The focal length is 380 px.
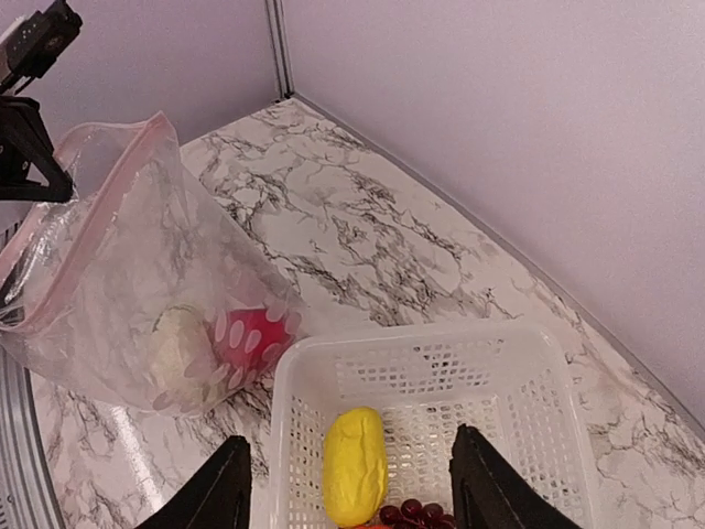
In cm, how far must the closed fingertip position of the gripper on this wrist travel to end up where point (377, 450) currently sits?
25.6

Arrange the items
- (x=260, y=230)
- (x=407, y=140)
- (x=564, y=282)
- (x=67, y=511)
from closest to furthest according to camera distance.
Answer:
(x=67, y=511) < (x=564, y=282) < (x=260, y=230) < (x=407, y=140)

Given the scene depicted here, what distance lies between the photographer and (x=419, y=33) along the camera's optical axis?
1.558 feet

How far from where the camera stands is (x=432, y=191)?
60.6 centimetres

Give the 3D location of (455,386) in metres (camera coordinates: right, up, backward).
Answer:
(0.117, -0.129, -0.369)

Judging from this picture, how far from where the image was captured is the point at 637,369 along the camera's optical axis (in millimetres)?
383

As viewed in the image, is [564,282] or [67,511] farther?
[564,282]

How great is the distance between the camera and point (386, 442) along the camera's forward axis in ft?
1.195

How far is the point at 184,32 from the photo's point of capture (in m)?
0.659

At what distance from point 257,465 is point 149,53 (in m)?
0.777

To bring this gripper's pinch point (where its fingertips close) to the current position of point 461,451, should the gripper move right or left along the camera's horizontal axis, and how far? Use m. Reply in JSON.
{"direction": "right", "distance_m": 0.030}

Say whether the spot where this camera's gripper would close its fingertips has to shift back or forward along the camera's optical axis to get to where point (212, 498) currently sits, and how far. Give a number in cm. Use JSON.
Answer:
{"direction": "back", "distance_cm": 3.1}

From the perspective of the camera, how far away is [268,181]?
0.645 m

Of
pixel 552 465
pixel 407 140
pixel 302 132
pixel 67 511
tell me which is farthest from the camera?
pixel 302 132

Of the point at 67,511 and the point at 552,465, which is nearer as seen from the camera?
the point at 552,465

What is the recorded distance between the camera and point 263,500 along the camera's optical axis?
0.333 m

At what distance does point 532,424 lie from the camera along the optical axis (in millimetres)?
313

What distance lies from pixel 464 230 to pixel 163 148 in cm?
45.4

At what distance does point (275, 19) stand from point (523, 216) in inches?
27.30

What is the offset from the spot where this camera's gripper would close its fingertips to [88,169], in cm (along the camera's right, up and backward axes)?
(-16.7, 11.2, -11.0)

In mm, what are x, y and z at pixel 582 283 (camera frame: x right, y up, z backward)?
(324, -30, -445)

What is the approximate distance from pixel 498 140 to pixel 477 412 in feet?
1.134

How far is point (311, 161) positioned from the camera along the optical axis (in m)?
0.671

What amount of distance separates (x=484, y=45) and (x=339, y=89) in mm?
382

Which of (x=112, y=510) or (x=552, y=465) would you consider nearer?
(x=552, y=465)

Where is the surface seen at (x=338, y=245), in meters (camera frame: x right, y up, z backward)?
(-0.007, 0.024, -0.542)

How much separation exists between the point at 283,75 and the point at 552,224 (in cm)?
71.6
